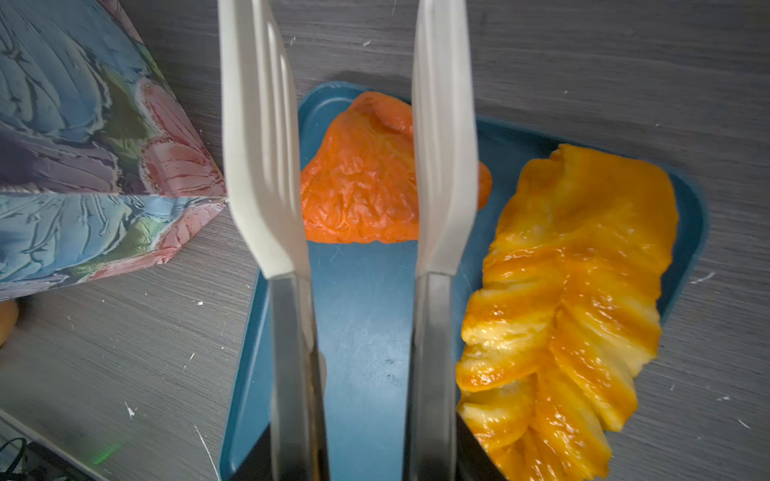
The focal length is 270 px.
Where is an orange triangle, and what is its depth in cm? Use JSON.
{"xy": [358, 183], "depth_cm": 16.0}
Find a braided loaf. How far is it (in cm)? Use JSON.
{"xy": [575, 292], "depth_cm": 15.0}
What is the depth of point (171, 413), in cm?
30.0
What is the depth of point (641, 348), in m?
0.142
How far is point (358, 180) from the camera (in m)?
0.160
